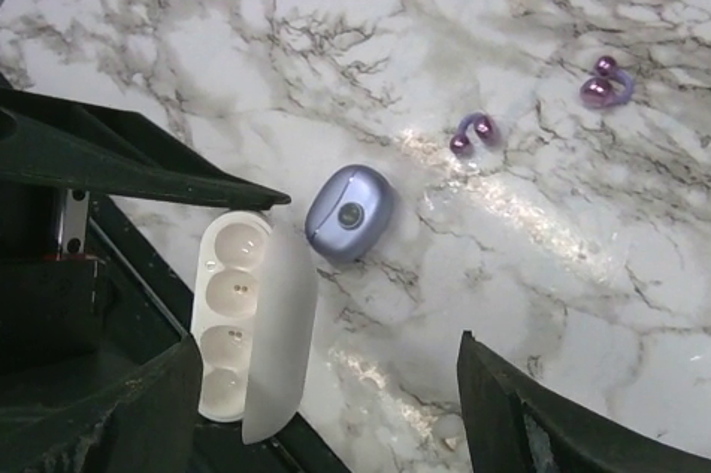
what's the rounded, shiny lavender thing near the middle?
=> it looks like a small closed charging case for earbuds.
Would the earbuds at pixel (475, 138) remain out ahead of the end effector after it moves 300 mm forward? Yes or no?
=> No
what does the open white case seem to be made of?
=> smooth white plastic
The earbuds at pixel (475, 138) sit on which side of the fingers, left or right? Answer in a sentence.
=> I'd say right.
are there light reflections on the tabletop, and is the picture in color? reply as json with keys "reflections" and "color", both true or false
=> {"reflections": true, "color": true}
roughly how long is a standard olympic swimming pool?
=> an olympic swimming pool is 50 meters long.
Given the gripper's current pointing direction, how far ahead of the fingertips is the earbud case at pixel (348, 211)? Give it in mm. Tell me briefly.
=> Approx. 182 mm.
